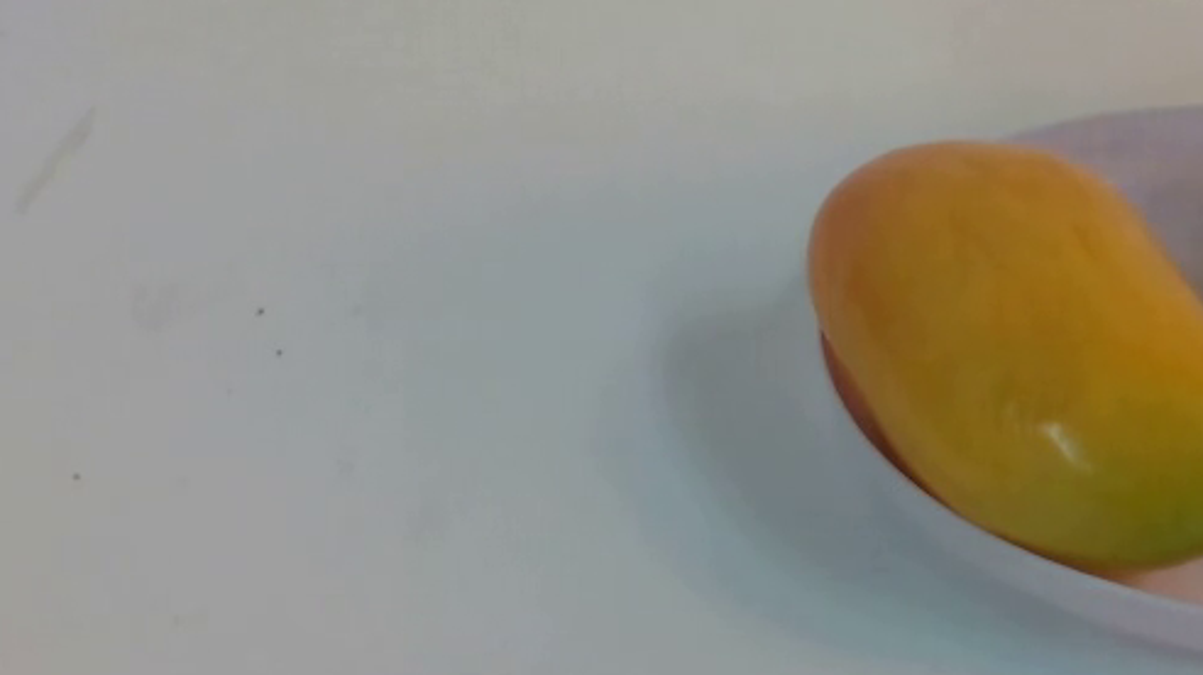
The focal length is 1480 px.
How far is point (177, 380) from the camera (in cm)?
37.7
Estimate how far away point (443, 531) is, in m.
0.33
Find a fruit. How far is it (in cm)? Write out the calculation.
Position in the image: (1033, 360)
Opposite edges: (906, 469), (1169, 262)
Size in pixels = sqrt((1169 - 906)^2 + (469 - 262)^2) = 335 px
True size ≈ 6.2 cm
Depth = focal length * true size / size in pixels = 1480 * 6.2 / 335 = 27.4 cm
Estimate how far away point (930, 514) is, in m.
0.29
